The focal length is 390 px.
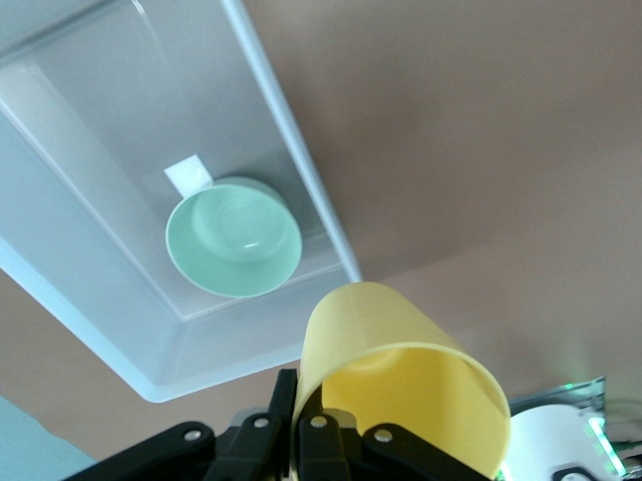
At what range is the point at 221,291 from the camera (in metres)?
0.389

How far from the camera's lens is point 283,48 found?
30.5 cm

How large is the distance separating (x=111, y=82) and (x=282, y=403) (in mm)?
303

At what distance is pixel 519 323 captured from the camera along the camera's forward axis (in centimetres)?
48.9

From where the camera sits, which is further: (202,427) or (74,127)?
(74,127)

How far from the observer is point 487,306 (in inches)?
18.50

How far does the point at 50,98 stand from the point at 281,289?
27.4cm

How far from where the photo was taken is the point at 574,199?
393 mm

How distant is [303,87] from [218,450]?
285mm

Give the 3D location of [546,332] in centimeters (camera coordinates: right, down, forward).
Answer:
(28.9, 11.4, 50.1)

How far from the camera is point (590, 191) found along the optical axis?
1.274ft

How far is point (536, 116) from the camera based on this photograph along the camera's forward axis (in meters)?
0.344

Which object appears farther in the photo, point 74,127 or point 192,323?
point 192,323

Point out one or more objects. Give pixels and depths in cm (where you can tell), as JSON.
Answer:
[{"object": "bin", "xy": [290, 169]}, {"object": "cup", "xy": [402, 370], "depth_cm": 20.1}, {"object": "bowl", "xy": [233, 238], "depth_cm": 40.2}]

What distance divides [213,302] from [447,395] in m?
0.333

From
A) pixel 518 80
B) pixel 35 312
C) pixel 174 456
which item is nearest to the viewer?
pixel 174 456

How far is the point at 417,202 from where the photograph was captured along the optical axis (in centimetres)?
38.7

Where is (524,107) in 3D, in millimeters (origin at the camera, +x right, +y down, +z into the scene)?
(176, -121, 339)
